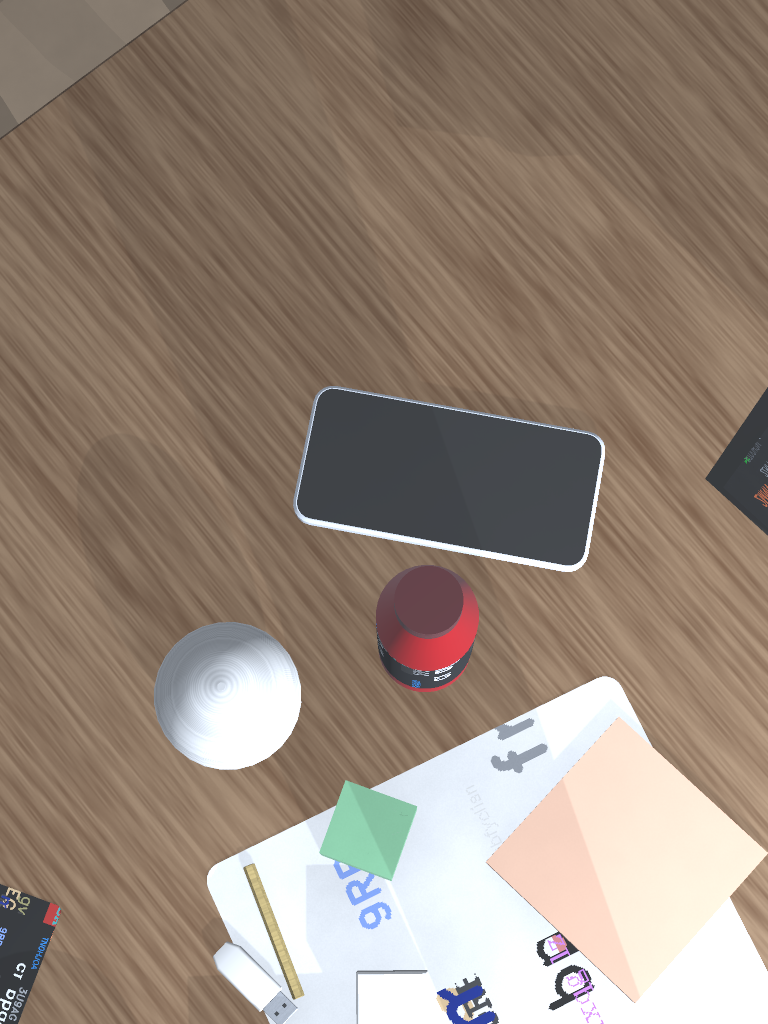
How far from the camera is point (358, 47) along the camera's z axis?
102.0cm

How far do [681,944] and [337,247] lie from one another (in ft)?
1.294

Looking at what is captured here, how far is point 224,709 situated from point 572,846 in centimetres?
18.6

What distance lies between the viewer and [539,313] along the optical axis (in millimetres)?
987

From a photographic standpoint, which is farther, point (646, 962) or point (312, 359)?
point (312, 359)

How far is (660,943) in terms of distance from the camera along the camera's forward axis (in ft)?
2.991

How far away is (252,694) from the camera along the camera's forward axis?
87.8cm

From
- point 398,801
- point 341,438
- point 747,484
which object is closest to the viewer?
point 747,484

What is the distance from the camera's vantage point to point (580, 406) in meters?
0.976

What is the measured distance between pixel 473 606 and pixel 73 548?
228mm

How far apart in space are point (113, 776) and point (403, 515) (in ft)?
0.637

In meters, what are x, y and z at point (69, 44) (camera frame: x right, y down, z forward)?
(-0.295, -0.438, 1.774)

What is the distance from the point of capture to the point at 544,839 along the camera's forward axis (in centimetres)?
92.3

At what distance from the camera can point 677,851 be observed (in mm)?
921

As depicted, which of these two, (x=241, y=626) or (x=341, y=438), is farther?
(x=341, y=438)

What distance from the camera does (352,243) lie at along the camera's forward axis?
3.268ft

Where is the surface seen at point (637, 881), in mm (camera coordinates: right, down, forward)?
(123, 179, 918)
